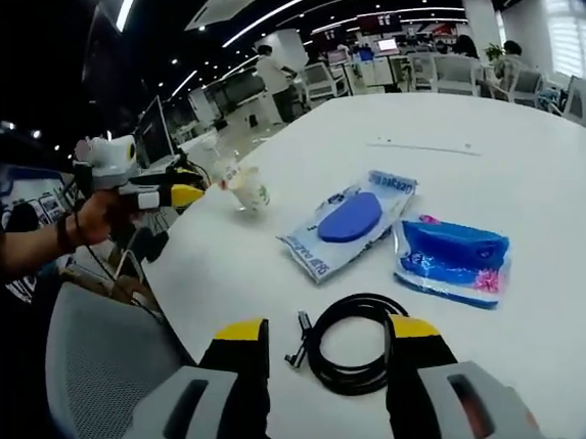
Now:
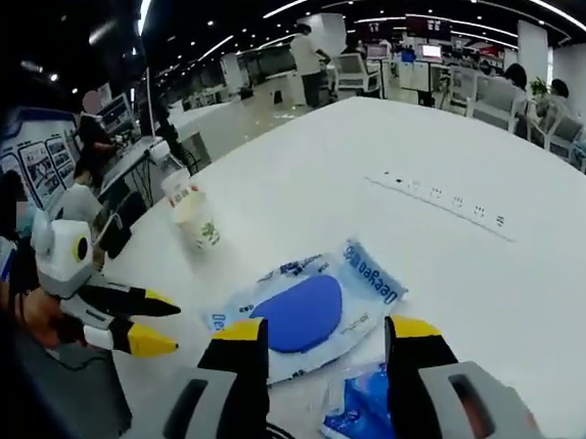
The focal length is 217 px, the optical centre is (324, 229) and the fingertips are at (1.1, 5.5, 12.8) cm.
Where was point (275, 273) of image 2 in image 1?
[325, 204]
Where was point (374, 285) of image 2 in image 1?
[395, 187]
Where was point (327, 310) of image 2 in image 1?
[370, 209]
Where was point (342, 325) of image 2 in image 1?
[384, 213]
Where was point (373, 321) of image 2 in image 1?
[404, 203]
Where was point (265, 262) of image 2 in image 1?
[312, 202]
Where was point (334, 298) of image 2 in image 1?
[373, 202]
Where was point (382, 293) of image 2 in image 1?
[402, 188]
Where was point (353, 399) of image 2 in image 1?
[416, 240]
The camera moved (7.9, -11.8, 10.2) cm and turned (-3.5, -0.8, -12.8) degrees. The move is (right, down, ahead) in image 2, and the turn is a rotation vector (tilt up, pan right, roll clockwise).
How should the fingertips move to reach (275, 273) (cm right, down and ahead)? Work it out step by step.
In image 1: (325, 204)
Lens distortion: small
Corrected for the turn = (325, 204) rotated by (3.5, 0.8, 12.8) degrees = (335, 192)
Shift in y = 192 - 273 = -81 px
Pixels from centre = 192 - 229 = -37 px
Depth = (focal length · move down - pixels from centre · move ahead) / shift = (217 · (-11.8) - (-37) · 10.2) / (-81) = (-2560.6 - (-377.4)) / (-81) = -2183.2 / (-81) = 27.0 cm
Right of the camera ≈ -6.3 cm
Down from the camera ≈ 5.6 cm
From the fingertips = (right, down, depth) - fingertips = (-6.3, 5.6, 27.0) - (1.1, 5.5, 12.8) = (-7.4, 0.1, 14.2) cm
Between the fingers? no
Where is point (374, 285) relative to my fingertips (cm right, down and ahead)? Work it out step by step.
In image 1: (395, 187)
Lens distortion: small
Corrected for the turn = (395, 187) rotated by (3.5, 0.8, 12.8) degrees = (408, 190)
Shift in y = 190 - 285 = -95 px
Pixels from centre = 190 - 229 = -39 px
Depth = (focal length · move down - pixels from centre · move ahead) / shift = (217 · (-11.8) - (-39) · 10.2) / (-95) = (-2560.6 - (-397.8)) / (-95) = -2162.8 / (-95) = 22.8 cm
Right of the camera ≈ 5.4 cm
Down from the camera ≈ 6.1 cm
From the fingertips = (right, down, depth) - fingertips = (5.4, 6.1, 22.8) - (1.1, 5.5, 12.8) = (4.3, 0.6, 10.0) cm
Between the fingers? no
